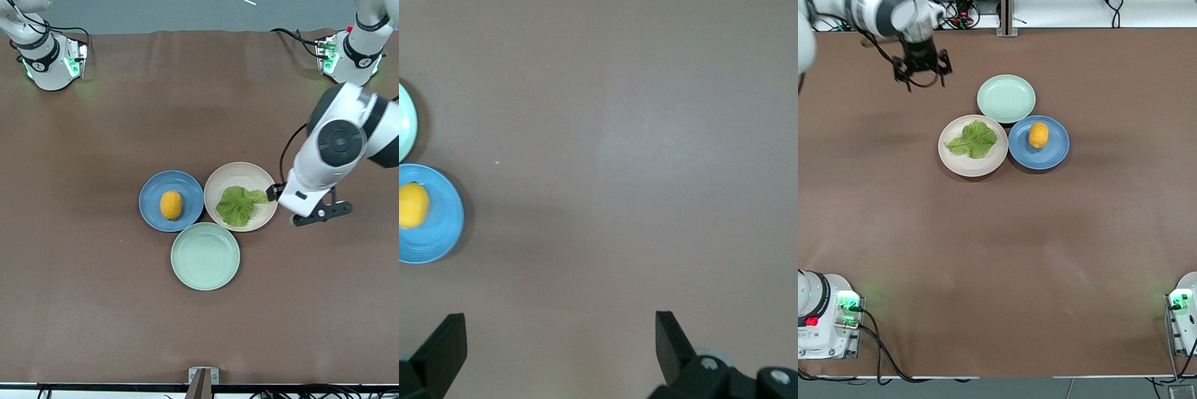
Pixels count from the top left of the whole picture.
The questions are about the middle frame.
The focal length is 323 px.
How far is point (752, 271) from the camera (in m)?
0.642
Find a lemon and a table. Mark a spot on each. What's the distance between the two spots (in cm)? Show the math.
Lemon: at (410, 206), depth ≈ 58.9 cm
Table: at (560, 328), depth ≈ 66.8 cm
Offset in the image plane ≈ 37.3 cm
Depth offset = 66.8 - 58.9 = 7.9 cm
Straight-line distance = √(offset in the image plane² + depth offset²) = √(37.3² + 7.9²) = 38.1 cm
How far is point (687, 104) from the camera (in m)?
0.608
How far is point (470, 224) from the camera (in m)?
0.647
